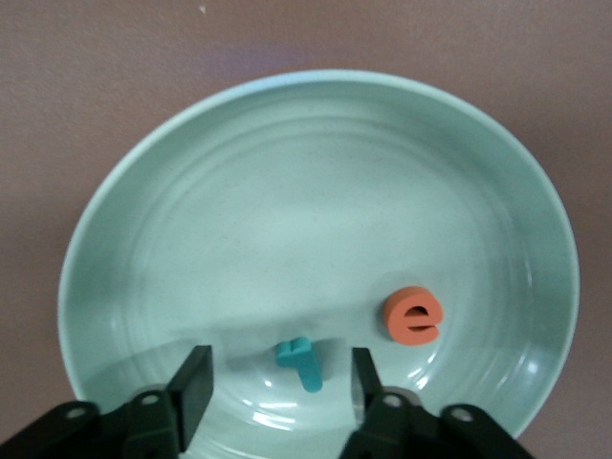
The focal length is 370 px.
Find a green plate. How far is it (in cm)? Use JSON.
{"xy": [191, 190], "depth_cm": 14.1}
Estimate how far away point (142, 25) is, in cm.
12.9
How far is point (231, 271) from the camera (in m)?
0.155
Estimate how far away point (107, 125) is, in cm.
13.8
